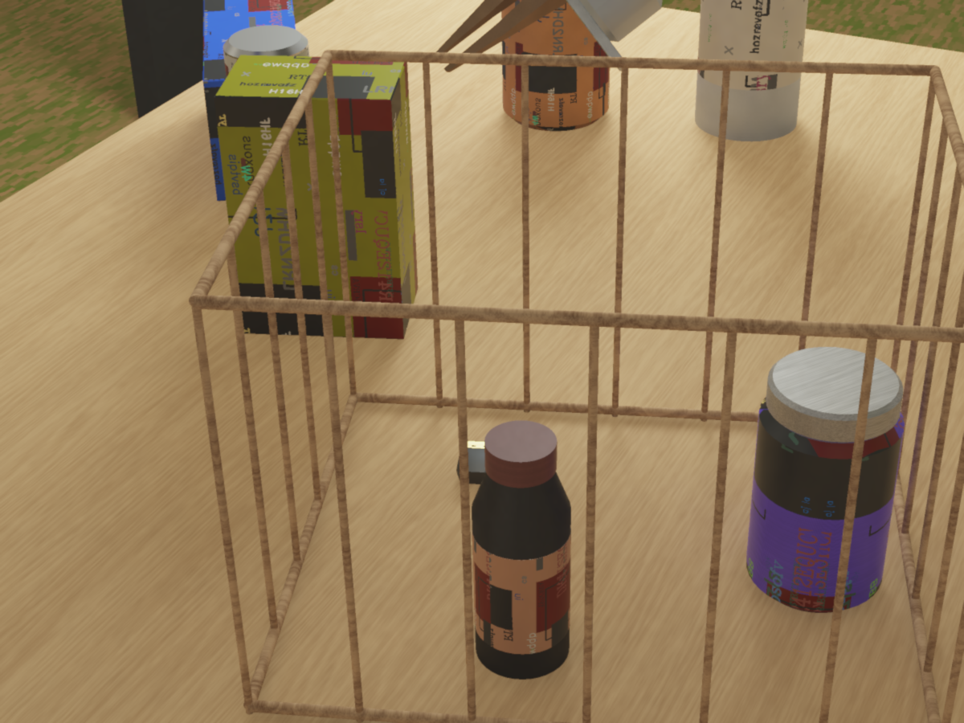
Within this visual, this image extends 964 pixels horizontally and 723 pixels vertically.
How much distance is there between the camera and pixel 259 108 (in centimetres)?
88.1

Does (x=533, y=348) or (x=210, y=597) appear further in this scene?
(x=533, y=348)

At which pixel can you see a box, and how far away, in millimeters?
[364, 181], 899 millimeters

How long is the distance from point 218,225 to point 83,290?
4.43 inches

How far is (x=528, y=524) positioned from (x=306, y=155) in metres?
0.315

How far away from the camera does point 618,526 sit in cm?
79.8

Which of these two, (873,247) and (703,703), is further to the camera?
(873,247)

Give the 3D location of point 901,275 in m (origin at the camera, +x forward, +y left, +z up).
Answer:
(1.005, -0.262, 0.053)

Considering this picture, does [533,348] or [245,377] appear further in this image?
[533,348]

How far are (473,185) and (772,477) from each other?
0.470 m

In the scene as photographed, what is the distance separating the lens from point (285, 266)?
93.3 centimetres

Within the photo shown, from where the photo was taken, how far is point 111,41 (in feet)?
10.728

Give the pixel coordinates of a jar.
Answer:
[819,477]

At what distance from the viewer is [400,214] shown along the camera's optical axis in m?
0.919

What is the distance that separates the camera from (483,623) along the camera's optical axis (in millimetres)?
702

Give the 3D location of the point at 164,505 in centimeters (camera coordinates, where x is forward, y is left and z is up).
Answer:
(82.0, 16.2, -7.3)

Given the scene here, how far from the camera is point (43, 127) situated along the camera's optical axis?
2.912 m

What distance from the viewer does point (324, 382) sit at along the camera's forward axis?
0.914 meters

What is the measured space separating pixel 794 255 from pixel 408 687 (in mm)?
451
